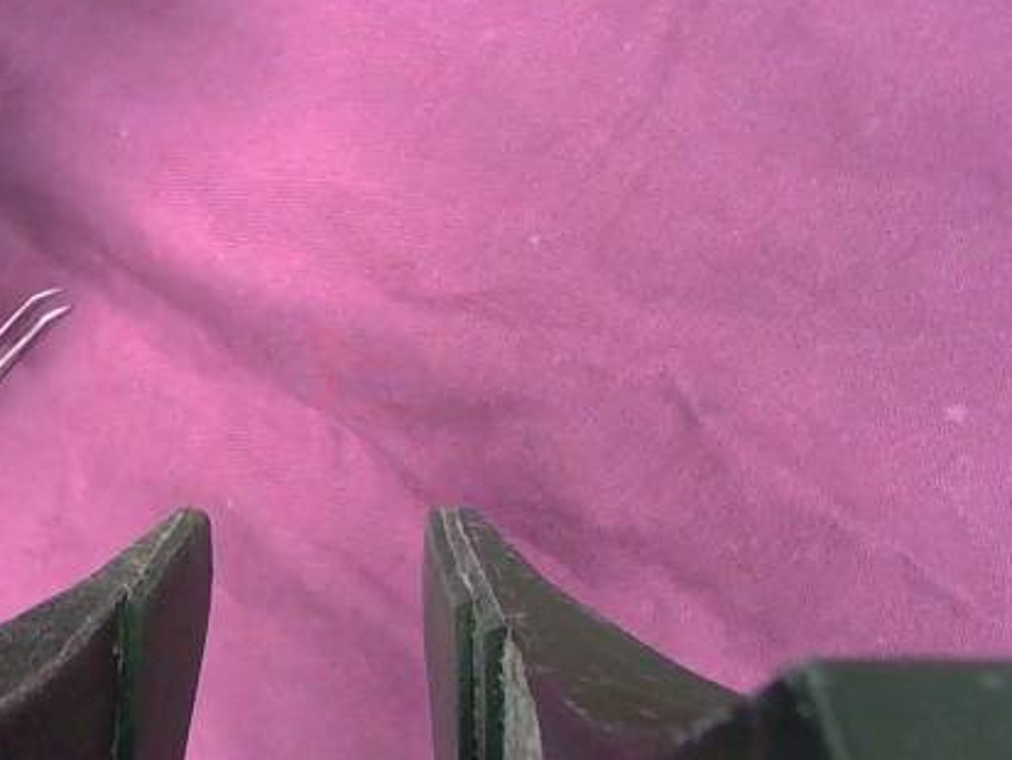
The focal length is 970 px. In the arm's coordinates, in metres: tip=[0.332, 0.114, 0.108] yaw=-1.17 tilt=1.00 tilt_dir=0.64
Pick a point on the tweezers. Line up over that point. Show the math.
Tweezers: pixel (13, 339)
Spot straight below the gripper: (452, 512)
Offset right in the image ≈ -0.129 m
Offset up in the image ≈ 0.049 m
Image right, in the arm's axes = (cos(yaw), sin(yaw)) = (cos(-1.17), sin(-1.17)) = (0.390, -0.921)
Image up, in the arm's axes = (-sin(yaw), cos(yaw)) = (0.921, 0.390)
Move = offset right × image right + offset up × image up = -0.129 × (0.390, -0.921) + 0.049 × (0.921, 0.390) = (-0.005, 0.138) m
New position = tip + move = (0.332, 0.114) + (-0.005, 0.138) = (0.327, 0.252) m
Length of the move = √((-0.005)² + 0.138²) = 0.138 m
Lined up to begin with (within 0.02 m)? 0.138 ≥ 0.02, so no
